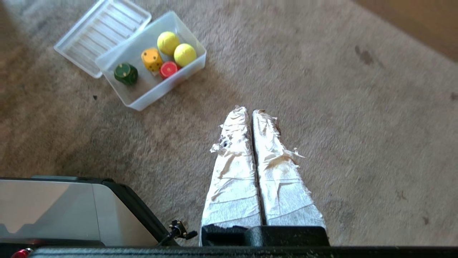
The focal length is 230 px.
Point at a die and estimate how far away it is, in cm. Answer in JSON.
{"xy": [151, 59], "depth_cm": 66.3}
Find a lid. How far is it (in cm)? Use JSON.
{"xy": [115, 19], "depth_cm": 75.3}
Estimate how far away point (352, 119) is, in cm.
68.7
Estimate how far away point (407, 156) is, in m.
0.667
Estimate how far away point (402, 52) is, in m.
0.740
